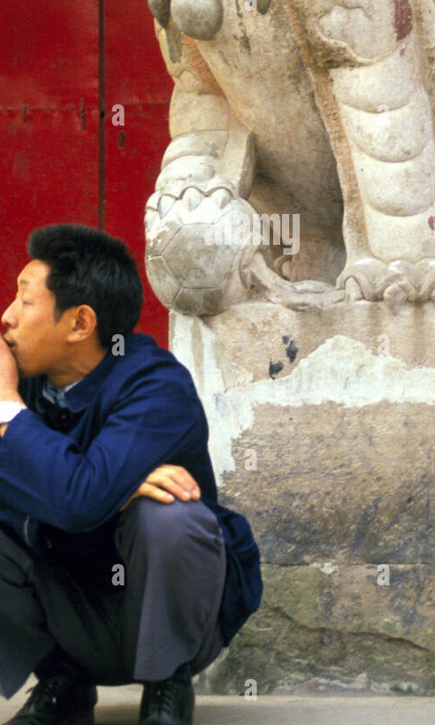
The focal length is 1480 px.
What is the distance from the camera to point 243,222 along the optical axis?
2.98 meters

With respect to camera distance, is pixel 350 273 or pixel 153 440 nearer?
pixel 153 440

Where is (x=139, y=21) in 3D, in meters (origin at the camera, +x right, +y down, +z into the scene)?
(-0.26, -1.12, 4.80)

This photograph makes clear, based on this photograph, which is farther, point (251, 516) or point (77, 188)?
point (77, 188)

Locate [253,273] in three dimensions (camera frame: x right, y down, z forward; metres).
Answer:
(0.07, -0.18, 3.00)

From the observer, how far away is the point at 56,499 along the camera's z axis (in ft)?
7.44

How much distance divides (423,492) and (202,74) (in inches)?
40.2

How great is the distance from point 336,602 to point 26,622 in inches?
29.8

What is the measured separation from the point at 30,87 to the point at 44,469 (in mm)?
2782

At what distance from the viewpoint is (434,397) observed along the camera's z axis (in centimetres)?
293

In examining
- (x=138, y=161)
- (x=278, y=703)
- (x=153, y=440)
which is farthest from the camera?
(x=138, y=161)

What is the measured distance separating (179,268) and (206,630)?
823mm

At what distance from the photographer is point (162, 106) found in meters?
4.79

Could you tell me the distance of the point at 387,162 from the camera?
3.00 meters

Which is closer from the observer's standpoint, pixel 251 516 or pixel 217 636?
pixel 217 636

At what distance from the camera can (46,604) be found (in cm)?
244

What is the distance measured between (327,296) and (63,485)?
902 millimetres

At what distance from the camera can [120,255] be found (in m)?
2.56

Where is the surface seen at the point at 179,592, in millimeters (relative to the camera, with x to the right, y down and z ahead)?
(-58, 358, 2333)

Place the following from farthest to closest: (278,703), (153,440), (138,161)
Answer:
(138,161), (278,703), (153,440)

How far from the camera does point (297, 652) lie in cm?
298

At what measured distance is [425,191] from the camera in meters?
3.02

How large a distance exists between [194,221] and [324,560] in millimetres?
723
